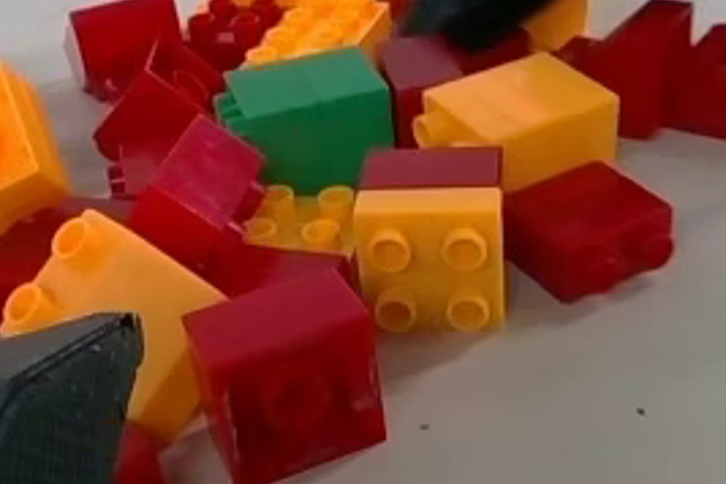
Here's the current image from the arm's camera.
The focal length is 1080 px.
Does the green block at <311, 112> have a width larger than 0.02 m?
Yes.

please estimate depth for the green block at <311, 112>
In m, please.
That's 0.260 m.

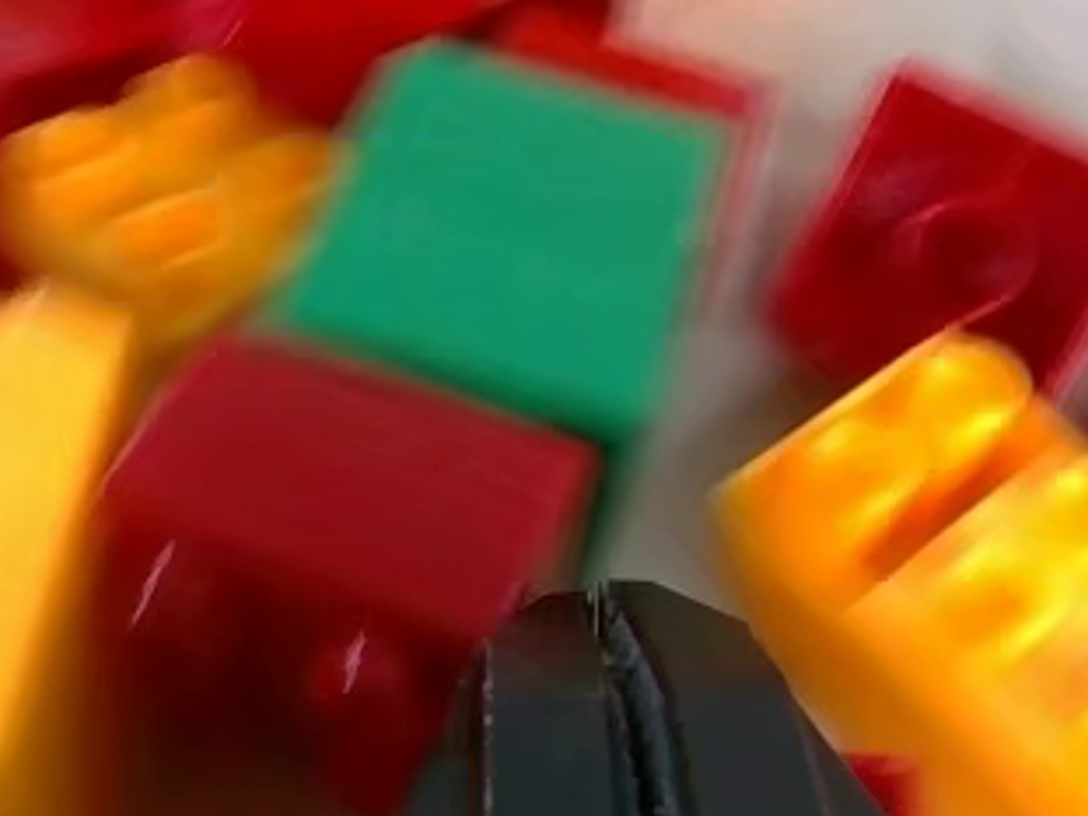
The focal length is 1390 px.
please estimate depth for the green block at <519, 211>
In m, please.
That's 0.118 m.

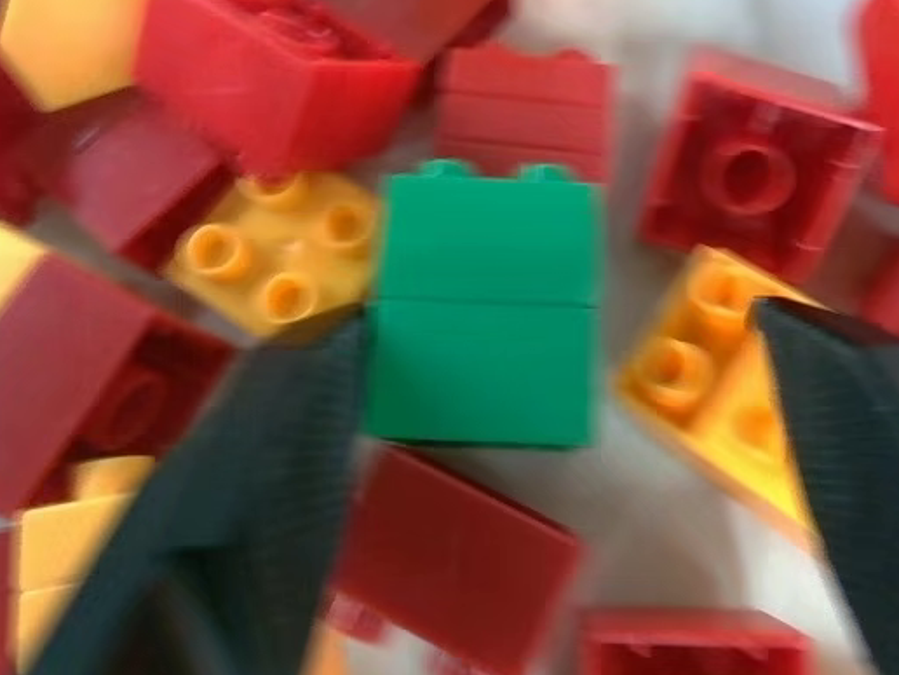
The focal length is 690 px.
please estimate depth for the green block at <466, 372>
In m, please.
That's 0.096 m.

